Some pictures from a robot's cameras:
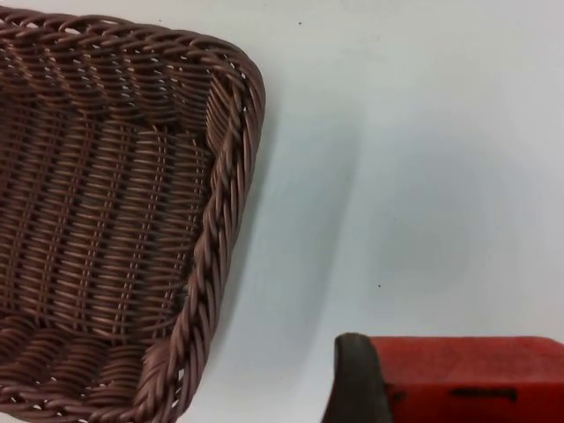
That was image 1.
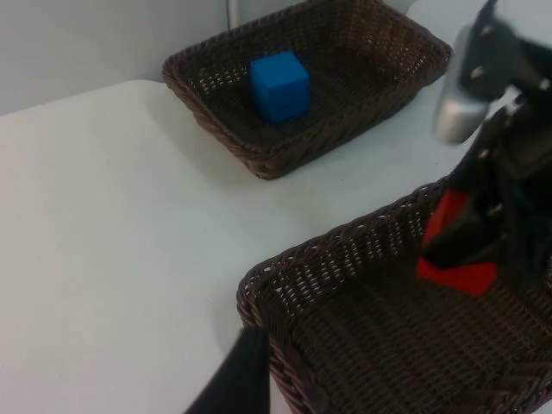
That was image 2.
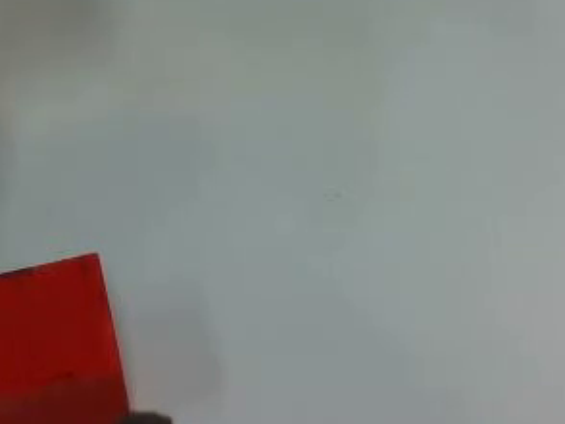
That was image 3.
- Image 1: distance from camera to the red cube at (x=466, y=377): 106 mm.
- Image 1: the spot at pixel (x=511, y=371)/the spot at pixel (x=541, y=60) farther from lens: The spot at pixel (x=541, y=60).
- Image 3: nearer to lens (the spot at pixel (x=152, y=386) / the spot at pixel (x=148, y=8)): The spot at pixel (x=152, y=386).
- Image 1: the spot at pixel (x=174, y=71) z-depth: 278 mm.
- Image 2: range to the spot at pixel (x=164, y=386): 431 mm.
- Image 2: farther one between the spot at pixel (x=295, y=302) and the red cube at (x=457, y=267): The spot at pixel (x=295, y=302).
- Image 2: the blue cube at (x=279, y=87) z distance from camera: 560 mm.
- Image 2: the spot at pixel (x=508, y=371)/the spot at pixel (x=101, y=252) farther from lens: The spot at pixel (x=101, y=252).
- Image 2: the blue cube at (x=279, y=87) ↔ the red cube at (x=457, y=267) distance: 284 mm.
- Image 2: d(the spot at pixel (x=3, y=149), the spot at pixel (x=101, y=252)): 189 mm.
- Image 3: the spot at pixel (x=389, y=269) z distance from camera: 472 mm.
